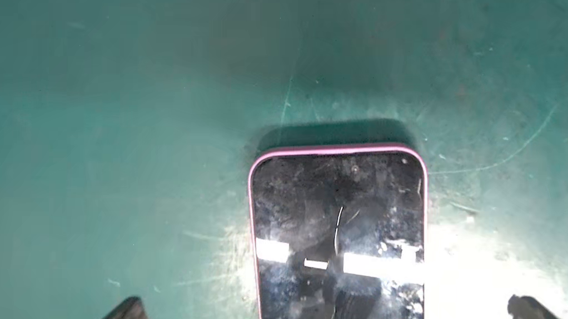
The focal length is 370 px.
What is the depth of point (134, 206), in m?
0.16
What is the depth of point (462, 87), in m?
0.15
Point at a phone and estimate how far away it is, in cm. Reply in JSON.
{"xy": [339, 199], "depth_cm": 15.4}
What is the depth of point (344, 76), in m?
0.15
